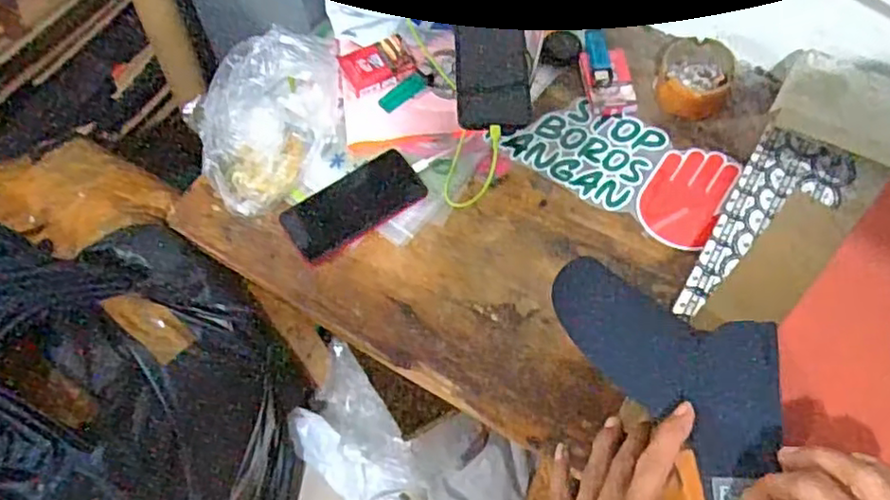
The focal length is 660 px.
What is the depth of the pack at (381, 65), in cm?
80.4
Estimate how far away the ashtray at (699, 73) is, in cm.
76.3
